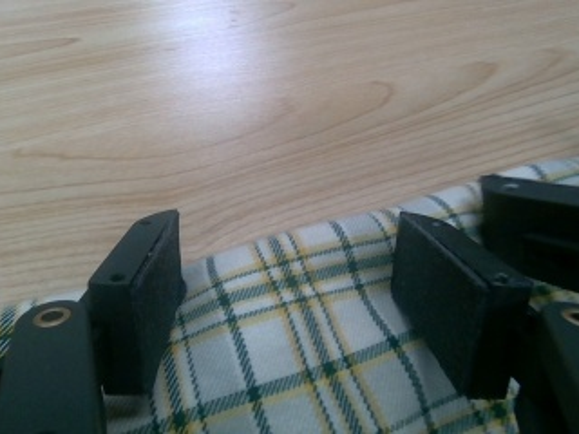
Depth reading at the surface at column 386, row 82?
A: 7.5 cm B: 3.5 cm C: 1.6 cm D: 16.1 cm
D
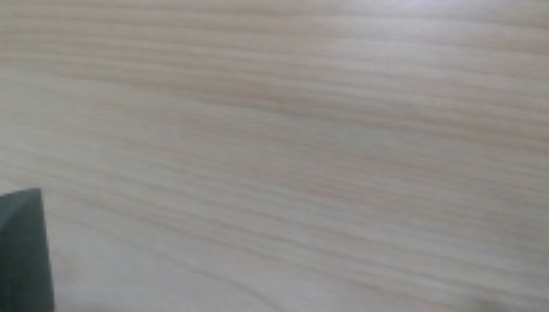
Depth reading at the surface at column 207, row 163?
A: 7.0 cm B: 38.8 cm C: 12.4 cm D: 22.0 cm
C
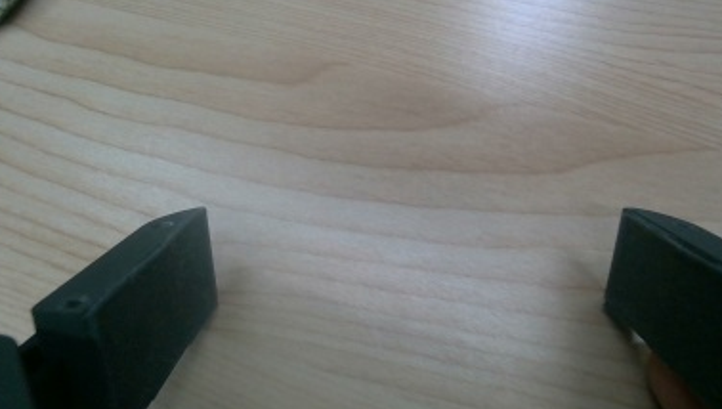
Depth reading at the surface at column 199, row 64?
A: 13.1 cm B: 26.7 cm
A
